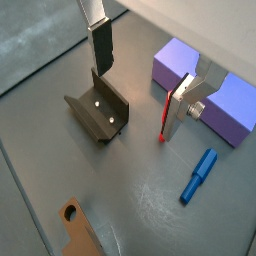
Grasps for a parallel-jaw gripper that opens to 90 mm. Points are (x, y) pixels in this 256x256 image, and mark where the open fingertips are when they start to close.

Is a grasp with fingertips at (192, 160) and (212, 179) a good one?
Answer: Yes

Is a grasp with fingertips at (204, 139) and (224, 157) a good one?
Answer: No

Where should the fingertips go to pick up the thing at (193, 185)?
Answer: [[187, 166], [208, 187]]

